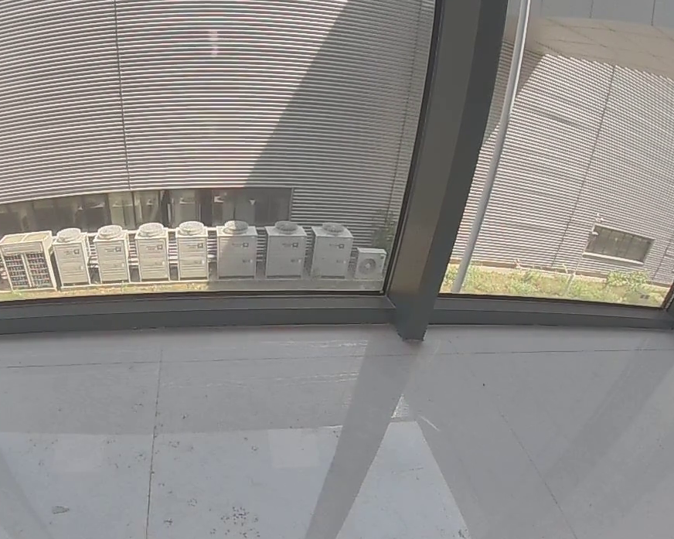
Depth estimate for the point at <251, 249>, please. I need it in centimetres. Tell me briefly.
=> The depth at the point at <251, 249> is 105.6 cm.
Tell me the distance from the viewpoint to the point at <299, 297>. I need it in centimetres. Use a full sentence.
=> Seen from the camera, the point at <299, 297> lies at a depth of 109.7 cm.
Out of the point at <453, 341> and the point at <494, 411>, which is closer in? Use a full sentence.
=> Looking at the point at <453, 341> and the point at <494, 411>, what sits nearer the lens is the point at <494, 411>.
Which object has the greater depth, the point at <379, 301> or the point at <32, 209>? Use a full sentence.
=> Between the point at <379, 301> and the point at <32, 209>, the one lying at greater depth is the point at <379, 301>.
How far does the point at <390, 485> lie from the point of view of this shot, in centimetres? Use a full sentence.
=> Relative to the camera, the point at <390, 485> sits at a depth of 67.7 cm.
